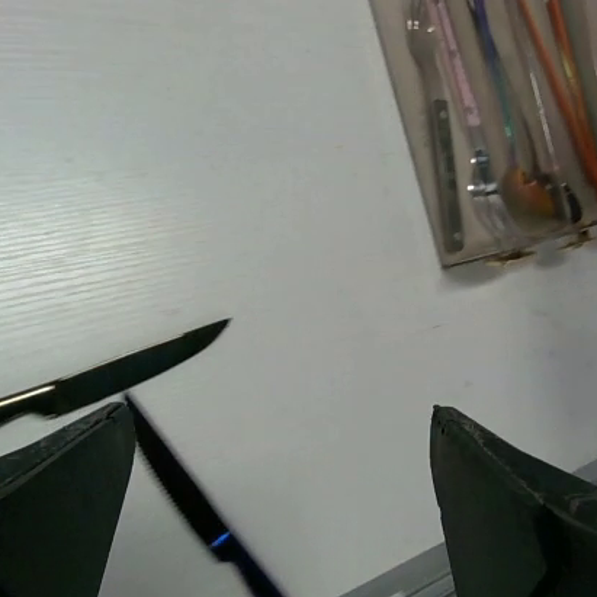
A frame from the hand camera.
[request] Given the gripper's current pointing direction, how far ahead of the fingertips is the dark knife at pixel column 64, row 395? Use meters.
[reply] 0.096
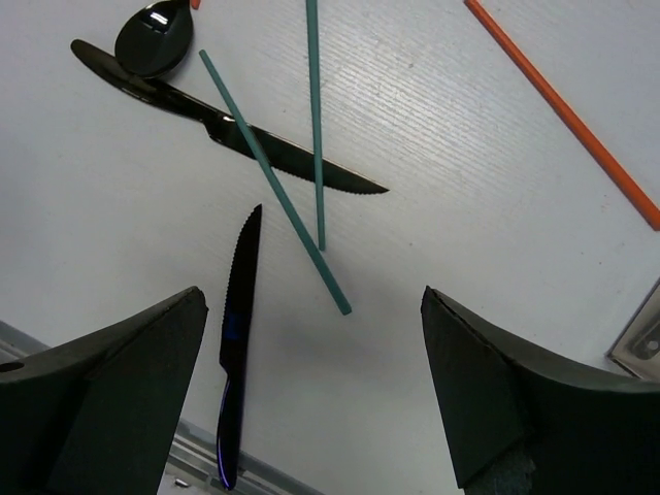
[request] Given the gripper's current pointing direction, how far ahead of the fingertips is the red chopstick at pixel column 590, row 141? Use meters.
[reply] 0.128
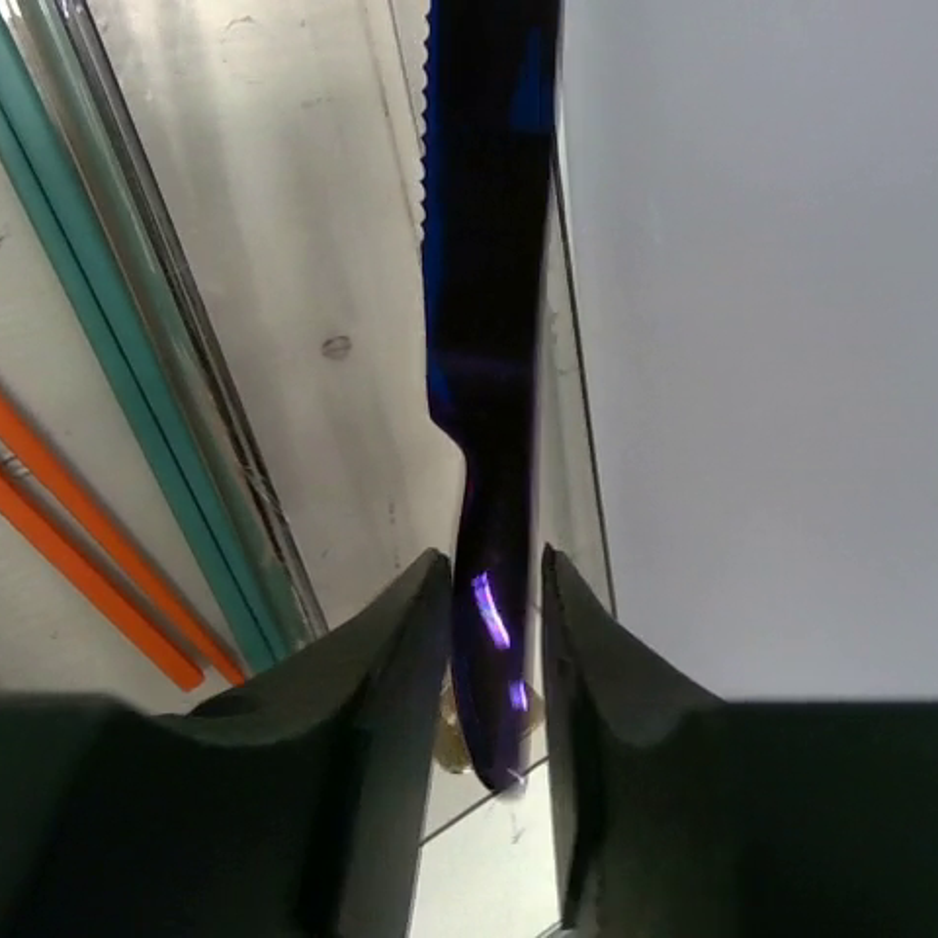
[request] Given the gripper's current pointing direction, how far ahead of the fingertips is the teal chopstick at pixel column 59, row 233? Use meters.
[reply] 0.061
